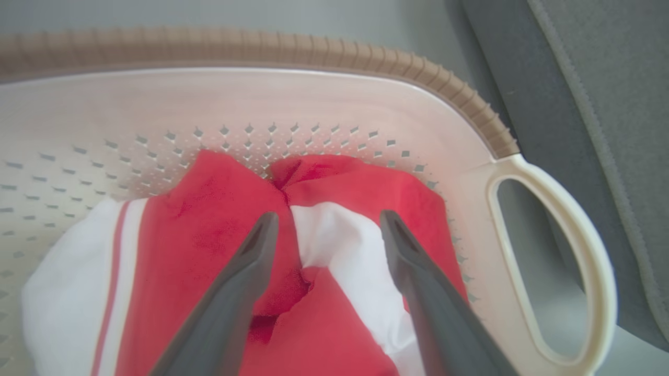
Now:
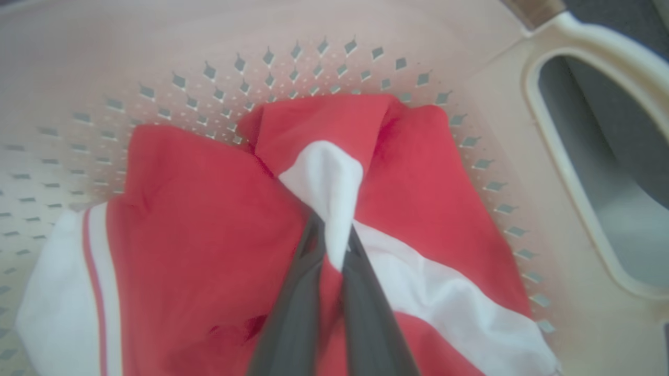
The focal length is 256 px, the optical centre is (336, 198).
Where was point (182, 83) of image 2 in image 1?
[249, 131]
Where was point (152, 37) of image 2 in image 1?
[252, 98]
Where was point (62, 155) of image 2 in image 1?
[133, 157]
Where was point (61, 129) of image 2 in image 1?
[147, 138]
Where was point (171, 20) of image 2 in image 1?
[271, 92]
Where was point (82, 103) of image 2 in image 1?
[175, 125]
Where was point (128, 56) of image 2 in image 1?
[229, 105]
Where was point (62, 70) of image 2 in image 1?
[179, 102]
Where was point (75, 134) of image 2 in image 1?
[153, 145]
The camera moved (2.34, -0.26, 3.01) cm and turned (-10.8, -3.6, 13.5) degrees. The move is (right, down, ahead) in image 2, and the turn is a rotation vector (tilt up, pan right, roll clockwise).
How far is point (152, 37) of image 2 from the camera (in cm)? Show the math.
Same point in image 1: (252, 98)
Lens distortion: too large to triangulate
Depth ≈ 10.0 cm
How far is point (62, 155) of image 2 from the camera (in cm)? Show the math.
Same point in image 1: (133, 157)
Lens distortion: too large to triangulate
Depth ≈ 12.7 cm
